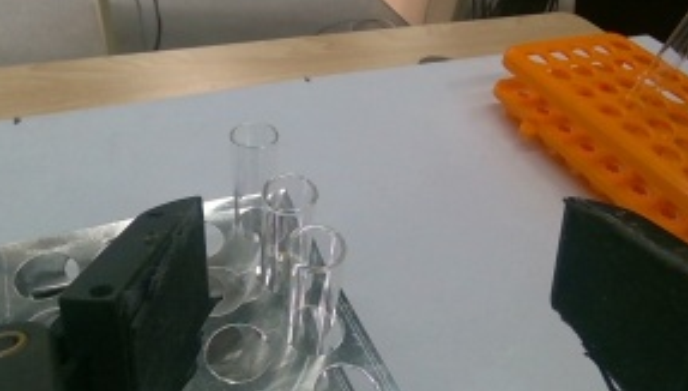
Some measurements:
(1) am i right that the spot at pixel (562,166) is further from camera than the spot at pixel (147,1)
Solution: No.
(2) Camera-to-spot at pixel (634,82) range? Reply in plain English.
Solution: I'd say 37.2 centimeters.
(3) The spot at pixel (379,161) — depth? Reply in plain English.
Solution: 34.3 centimeters, roughly.
